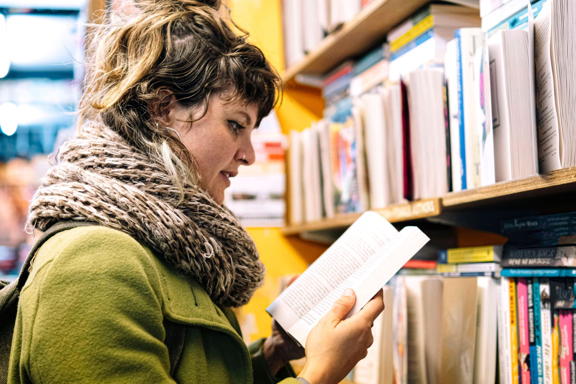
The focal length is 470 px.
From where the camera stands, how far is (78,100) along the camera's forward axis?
39.2 inches

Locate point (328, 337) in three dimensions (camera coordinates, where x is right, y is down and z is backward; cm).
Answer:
(6, 22, -71)

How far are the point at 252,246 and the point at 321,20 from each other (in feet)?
3.14

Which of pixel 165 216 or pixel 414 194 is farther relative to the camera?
pixel 414 194

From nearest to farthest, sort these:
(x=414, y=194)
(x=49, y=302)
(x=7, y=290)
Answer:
1. (x=49, y=302)
2. (x=7, y=290)
3. (x=414, y=194)

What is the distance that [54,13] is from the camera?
2176mm

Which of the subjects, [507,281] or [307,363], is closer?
[307,363]

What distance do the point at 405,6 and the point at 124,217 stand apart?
939 mm

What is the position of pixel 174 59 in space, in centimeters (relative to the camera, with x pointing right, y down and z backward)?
(-20, -23, -81)

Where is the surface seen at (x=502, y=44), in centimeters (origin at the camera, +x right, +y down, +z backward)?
(34, -23, -75)

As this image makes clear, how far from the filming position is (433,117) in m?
0.97

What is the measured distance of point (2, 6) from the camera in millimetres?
2094

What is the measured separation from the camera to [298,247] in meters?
1.79

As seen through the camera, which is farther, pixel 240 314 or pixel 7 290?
pixel 240 314

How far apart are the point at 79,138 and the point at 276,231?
1040 mm

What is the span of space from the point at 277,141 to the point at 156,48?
0.98 metres

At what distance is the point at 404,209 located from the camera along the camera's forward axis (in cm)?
105

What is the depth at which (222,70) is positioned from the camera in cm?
84

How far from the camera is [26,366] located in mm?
546

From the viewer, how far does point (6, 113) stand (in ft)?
6.75

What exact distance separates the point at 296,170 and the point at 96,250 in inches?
44.4

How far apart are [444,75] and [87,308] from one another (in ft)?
2.63

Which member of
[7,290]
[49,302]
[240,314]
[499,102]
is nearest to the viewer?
[49,302]
